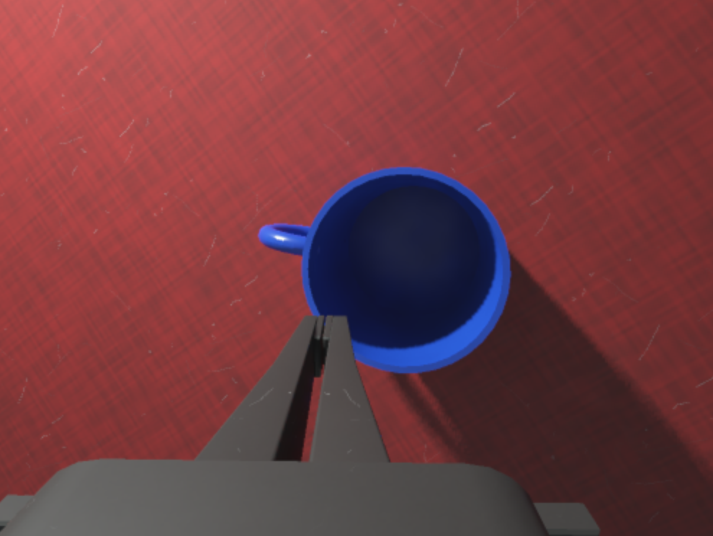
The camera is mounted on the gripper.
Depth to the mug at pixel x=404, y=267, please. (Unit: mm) 289mm
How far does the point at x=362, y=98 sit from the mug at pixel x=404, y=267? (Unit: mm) 113mm
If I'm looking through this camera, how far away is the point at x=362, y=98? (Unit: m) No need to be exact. 0.28m
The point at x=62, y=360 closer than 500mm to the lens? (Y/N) Y
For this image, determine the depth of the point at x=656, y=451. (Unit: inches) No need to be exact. 11in
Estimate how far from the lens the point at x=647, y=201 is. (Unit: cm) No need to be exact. 26cm
